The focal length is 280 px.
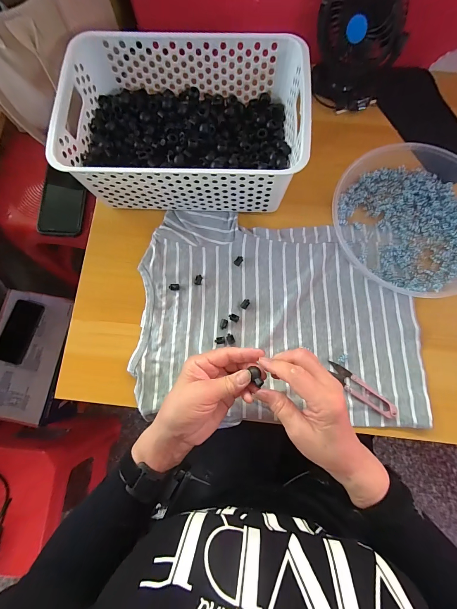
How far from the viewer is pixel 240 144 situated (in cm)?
41.4

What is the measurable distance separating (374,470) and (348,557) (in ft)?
0.272

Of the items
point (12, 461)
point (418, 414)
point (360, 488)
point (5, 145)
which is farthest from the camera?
point (12, 461)

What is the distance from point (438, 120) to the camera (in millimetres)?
495

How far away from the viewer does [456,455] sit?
852 mm

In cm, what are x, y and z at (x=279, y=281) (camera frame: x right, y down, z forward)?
(7.5, -3.3, 41.1)

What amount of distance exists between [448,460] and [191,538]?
0.972 metres

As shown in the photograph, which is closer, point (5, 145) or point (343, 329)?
point (343, 329)

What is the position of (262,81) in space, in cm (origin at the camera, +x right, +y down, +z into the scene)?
(5.0, -32.8, 41.3)

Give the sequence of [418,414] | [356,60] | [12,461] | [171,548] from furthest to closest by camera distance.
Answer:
[12,461], [356,60], [418,414], [171,548]

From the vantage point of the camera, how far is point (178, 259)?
416 mm

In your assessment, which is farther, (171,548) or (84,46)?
(84,46)

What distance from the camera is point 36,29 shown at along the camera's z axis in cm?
37.0

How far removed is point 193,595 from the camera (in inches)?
7.74

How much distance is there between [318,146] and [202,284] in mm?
307

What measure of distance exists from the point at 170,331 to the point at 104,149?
26.9 centimetres

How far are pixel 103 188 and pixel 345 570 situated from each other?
475 mm

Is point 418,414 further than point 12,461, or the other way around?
point 12,461

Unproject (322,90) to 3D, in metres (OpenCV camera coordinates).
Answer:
(0.159, -0.363, 0.478)

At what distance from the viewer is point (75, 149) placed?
37.3 centimetres

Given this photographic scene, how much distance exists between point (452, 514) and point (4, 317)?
1.400 meters

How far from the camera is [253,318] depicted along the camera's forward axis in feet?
1.317

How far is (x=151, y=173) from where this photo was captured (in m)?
0.340
